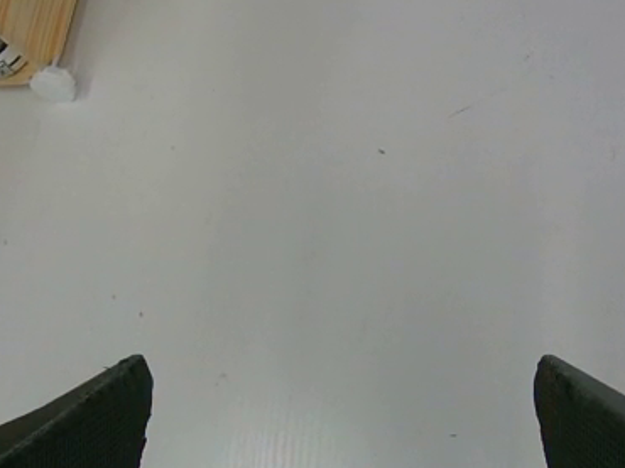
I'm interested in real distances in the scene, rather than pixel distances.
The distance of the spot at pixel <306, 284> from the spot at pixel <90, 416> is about 36 centimeters.
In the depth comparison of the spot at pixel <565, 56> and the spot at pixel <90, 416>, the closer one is the spot at pixel <90, 416>.
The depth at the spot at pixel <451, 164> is 47 centimeters.
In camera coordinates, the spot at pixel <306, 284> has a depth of 47 centimeters.
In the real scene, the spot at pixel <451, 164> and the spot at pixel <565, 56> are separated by 12 centimeters, point to point.
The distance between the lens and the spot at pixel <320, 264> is 47 centimeters.
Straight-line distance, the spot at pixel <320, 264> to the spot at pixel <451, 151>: 12 centimeters.
